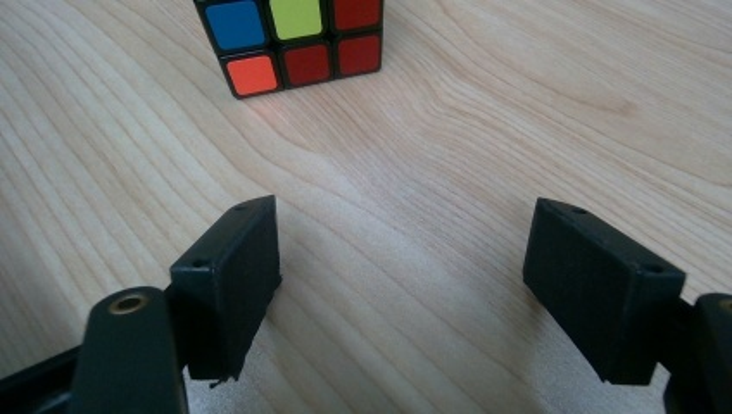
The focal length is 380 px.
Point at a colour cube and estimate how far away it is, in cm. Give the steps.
Location: (290, 43)
Edge pixels: (214, 49), (380, 49)
Apparent size = 380 - 214 = 166 px
Real size ≈ 5.3 cm
Depth = focal length * real size / apparent size = 380 * 5.3 / 166 = 12.1 cm
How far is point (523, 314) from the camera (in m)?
0.098
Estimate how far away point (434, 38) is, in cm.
15.2
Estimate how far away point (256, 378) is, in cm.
9.1
